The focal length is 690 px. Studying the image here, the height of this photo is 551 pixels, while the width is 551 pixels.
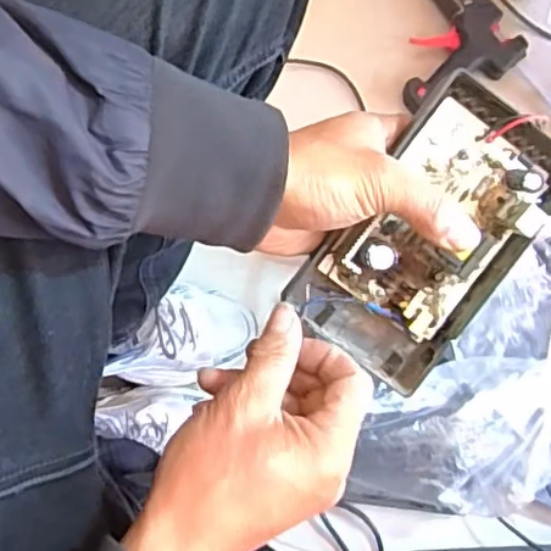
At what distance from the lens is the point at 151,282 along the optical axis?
1.946 feet

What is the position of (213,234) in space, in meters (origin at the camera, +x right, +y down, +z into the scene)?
(-0.033, -0.022, 0.360)

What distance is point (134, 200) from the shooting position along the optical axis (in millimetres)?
317

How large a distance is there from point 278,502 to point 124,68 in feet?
0.699

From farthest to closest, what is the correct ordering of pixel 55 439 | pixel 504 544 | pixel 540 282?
1. pixel 504 544
2. pixel 540 282
3. pixel 55 439

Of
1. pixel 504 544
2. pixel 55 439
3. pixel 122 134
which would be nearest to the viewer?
pixel 122 134

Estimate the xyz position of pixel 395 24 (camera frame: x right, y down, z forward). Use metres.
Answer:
(0.150, -0.313, 0.846)

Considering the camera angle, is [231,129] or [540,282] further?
[540,282]

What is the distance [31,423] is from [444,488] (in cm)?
43.0

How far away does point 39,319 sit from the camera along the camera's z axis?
1.175 ft

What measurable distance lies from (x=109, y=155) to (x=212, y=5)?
0.107 metres

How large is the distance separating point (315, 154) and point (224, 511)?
0.582ft

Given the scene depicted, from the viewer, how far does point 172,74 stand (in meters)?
0.326

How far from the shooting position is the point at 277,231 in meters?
0.373

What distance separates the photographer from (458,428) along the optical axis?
643 mm

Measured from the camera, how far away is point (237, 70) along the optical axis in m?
0.381

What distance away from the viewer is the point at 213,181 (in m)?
0.330

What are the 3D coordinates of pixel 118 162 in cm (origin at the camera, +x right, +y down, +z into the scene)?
(-7.1, -5.1, 30.6)

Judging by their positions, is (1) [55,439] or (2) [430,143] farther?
(2) [430,143]

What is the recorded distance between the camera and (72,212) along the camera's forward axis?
0.311 metres

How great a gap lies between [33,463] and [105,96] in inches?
7.41

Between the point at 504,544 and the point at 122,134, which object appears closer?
the point at 122,134

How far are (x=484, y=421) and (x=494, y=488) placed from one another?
0.069 metres
